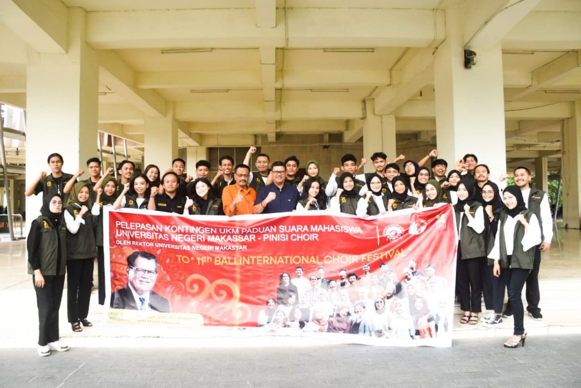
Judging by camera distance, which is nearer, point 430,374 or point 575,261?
point 430,374

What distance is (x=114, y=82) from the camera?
25.0 feet

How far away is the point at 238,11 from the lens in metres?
5.83

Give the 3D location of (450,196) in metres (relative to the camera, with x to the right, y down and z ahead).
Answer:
(1.88, 0.03, 4.51)

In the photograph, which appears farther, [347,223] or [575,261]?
[575,261]

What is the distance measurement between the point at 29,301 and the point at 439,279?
14.7 feet

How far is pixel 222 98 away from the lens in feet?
35.9

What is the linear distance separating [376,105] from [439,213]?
290 inches

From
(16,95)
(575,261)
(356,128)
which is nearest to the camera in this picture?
(575,261)

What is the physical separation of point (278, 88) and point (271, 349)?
7589 mm

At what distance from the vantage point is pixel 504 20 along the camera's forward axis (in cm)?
521

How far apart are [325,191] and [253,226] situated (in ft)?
3.44

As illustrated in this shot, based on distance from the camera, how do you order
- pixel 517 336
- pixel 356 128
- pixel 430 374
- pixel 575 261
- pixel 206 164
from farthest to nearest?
pixel 356 128, pixel 575 261, pixel 206 164, pixel 517 336, pixel 430 374

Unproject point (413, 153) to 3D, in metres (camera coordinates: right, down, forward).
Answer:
(5.63, -1.87, 17.55)

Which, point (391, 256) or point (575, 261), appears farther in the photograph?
point (575, 261)

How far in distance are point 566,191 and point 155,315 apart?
551 inches

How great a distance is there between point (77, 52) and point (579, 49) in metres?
9.15

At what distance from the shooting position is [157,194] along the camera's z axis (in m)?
4.23

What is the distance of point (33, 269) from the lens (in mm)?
3301

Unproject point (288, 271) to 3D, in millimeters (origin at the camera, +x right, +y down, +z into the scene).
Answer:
(-17, 759, 3754)

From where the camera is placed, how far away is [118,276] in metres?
3.83

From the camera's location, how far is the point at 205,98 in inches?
428

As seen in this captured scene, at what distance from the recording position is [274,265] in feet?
12.4
